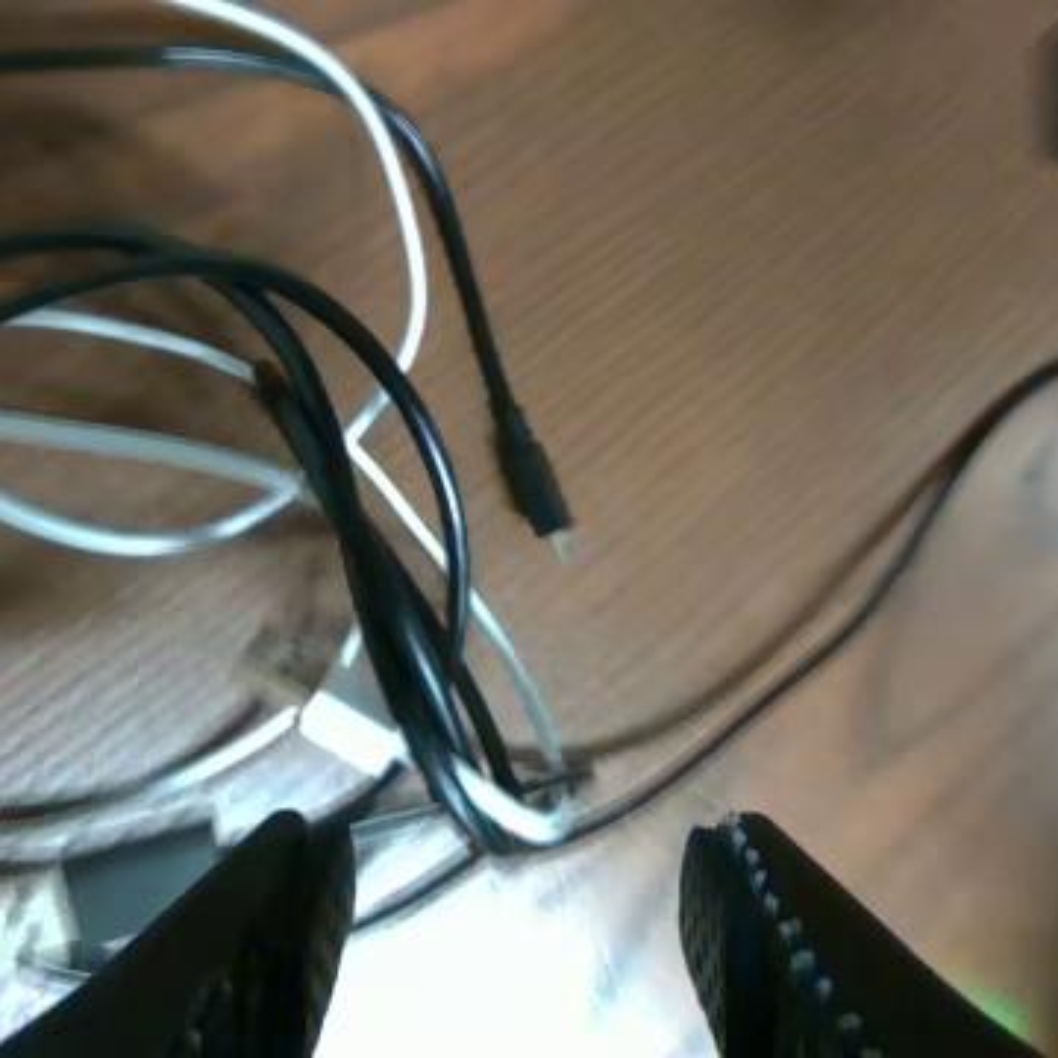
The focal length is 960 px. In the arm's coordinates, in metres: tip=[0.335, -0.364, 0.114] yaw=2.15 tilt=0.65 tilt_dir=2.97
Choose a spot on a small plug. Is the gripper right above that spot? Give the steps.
Small plug: pixel (530, 480)
Going straight down, the gripper lands at: (254, 686)
Gap right in the picture ≈ 0.061 m
Gap up in the picture ≈ 0.046 m
Picture right, in the arm's axes = (cos(yaw), sin(yaw)) = (cos(2.15), sin(2.15)) = (-0.547, 0.837)
Picture up, in the arm's axes = (-sin(yaw), cos(yaw)) = (-0.837, -0.547)
Move = gap right · picture right + gap up · picture up = 0.061 · (-0.547, 0.837) + 0.046 · (-0.837, -0.547) = (-0.072, 0.026) m
Target = tip + move = (0.335, -0.364) + (-0.072, 0.026) = (0.263, -0.338) m
Distance to move = √((-0.072)² + 0.026²) = 0.077 m
Lined up (within 0.02 m)? 0.077 ≥ 0.02, so no
